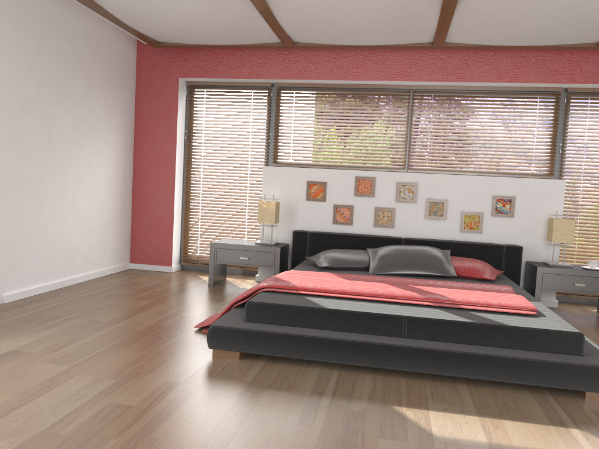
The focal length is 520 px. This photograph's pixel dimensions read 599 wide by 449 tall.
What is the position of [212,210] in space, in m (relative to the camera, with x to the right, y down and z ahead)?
(-0.97, -0.15, 5.74)

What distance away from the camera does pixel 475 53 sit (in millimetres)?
4993

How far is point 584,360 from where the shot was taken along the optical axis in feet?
8.67

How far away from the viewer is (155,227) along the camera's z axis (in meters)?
5.70

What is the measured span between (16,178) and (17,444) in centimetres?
264

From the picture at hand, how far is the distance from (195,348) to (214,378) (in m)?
0.51

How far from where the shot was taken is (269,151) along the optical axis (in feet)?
18.5

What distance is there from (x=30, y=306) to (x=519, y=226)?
4.27 meters

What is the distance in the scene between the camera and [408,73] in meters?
5.12

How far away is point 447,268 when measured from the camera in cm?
430

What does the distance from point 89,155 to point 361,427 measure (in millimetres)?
3830

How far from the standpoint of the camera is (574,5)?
3.57m

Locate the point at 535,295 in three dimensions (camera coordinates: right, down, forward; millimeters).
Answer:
(2048, 617, 4502)

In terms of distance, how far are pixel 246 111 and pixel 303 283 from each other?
2.81m

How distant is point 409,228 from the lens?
5.10 metres

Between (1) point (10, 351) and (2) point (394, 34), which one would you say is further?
(2) point (394, 34)

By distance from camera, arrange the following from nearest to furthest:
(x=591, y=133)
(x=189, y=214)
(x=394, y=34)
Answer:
(x=394, y=34) < (x=591, y=133) < (x=189, y=214)

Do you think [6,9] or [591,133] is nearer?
[6,9]

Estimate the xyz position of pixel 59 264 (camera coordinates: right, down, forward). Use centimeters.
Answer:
(-211, 35, 455)

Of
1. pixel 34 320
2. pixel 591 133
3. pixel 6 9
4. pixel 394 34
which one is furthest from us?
pixel 591 133

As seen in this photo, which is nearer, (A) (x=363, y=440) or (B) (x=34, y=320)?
(A) (x=363, y=440)

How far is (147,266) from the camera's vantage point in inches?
225

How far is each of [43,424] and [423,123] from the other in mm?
4356
